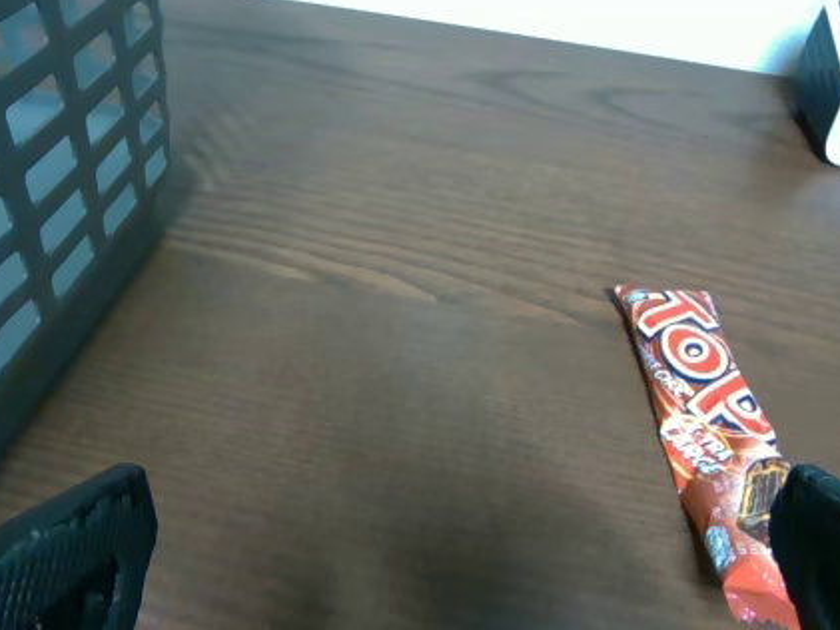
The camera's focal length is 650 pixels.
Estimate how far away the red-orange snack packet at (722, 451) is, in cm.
25.4
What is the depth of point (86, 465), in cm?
23.9
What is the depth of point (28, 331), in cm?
22.0
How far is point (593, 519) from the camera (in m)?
0.246
